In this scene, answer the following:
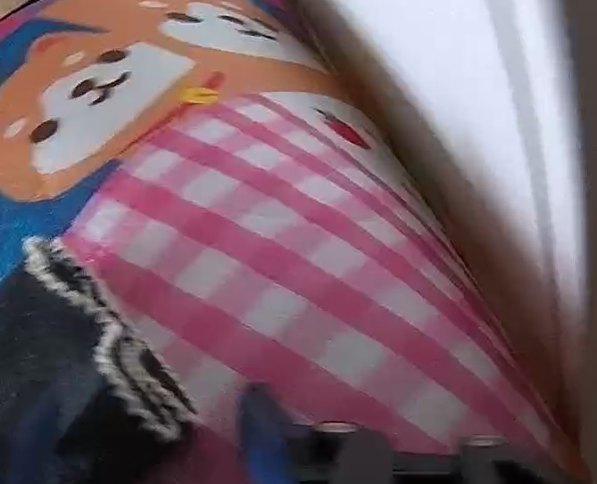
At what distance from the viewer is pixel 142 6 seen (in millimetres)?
371

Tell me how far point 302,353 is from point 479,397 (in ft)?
0.154

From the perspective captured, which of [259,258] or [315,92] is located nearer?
[259,258]

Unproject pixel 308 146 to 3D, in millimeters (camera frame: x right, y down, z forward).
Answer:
(4, -35, 248)

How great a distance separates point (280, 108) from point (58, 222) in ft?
0.334

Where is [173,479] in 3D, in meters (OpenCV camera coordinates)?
(-0.028, 0.056, 0.149)

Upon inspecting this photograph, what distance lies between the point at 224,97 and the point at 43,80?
0.350 feet

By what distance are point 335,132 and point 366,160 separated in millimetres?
22

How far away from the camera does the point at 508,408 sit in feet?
0.529

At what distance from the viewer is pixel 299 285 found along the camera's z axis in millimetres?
186

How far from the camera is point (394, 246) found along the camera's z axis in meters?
0.204

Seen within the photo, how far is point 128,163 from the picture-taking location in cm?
24.2

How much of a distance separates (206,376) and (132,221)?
0.073m

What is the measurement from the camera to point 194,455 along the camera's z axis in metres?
0.152

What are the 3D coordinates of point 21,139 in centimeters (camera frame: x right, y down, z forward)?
(-12.3, -4.7, 28.0)

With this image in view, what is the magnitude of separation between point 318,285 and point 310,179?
52 millimetres

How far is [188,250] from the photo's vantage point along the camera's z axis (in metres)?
0.202

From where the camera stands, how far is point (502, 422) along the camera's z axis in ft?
0.515

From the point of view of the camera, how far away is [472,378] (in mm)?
164
